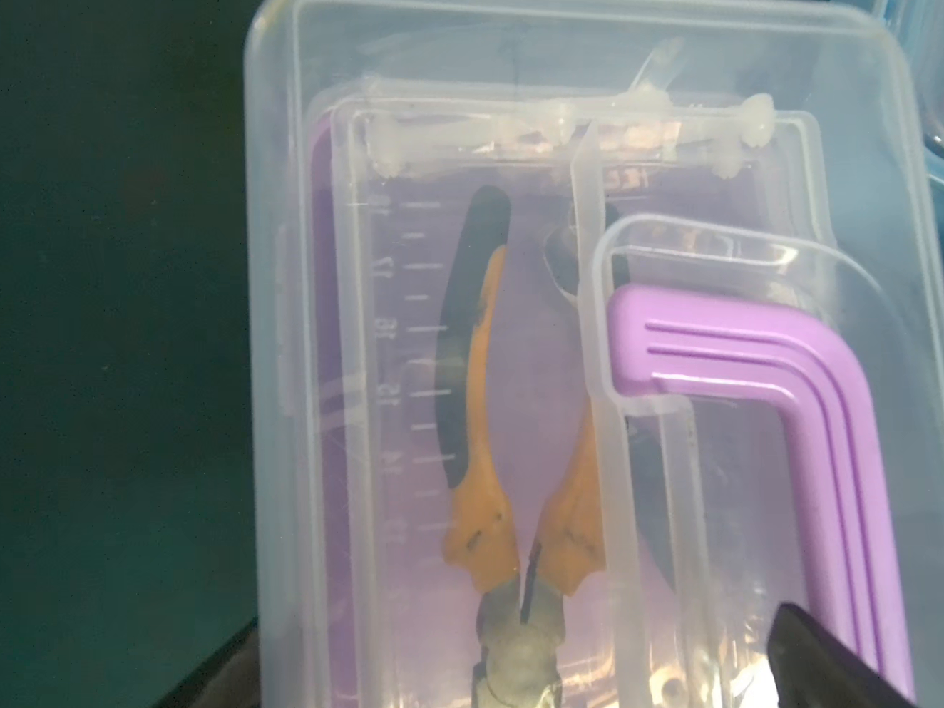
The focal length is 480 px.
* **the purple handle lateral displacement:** 4 cm right
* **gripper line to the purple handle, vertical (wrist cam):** 4 cm up
